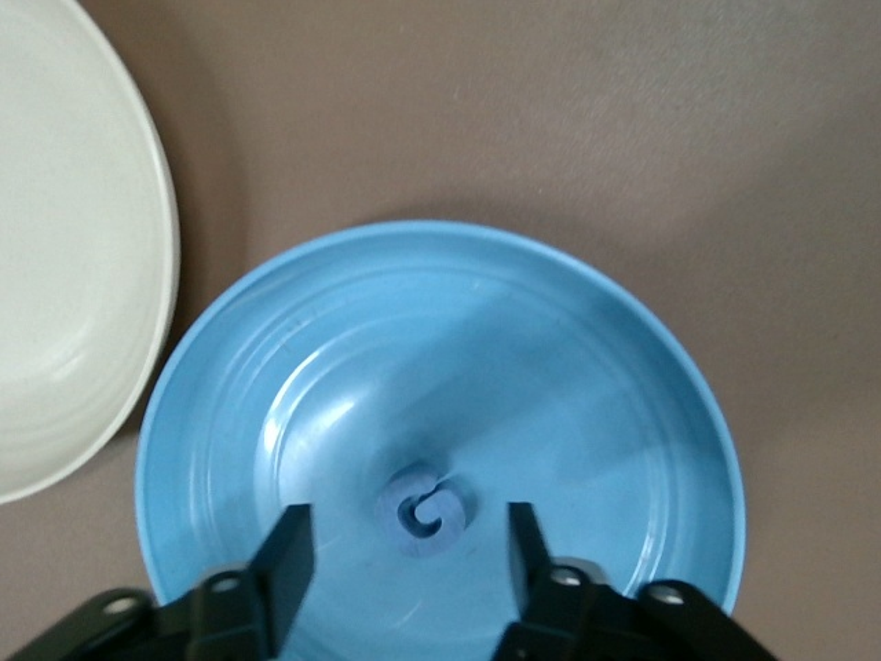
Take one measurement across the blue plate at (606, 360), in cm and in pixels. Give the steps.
Physical span ≈ 18.9 cm
Edges: (139, 441), (733, 441)
Apparent span = 733 − 139 = 594 px
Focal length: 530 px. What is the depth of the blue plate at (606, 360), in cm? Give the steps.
Depth = focal length × physical span ÷ apparent span = 530 × 18.9 ÷ 594 = 16.9 cm
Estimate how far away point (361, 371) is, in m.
0.19
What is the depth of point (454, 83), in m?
0.17
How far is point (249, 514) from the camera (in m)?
0.20
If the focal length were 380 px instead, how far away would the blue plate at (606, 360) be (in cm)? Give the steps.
Depth = focal length × physical span ÷ apparent span = 380 × 18.9 ÷ 594 = 12.1 cm
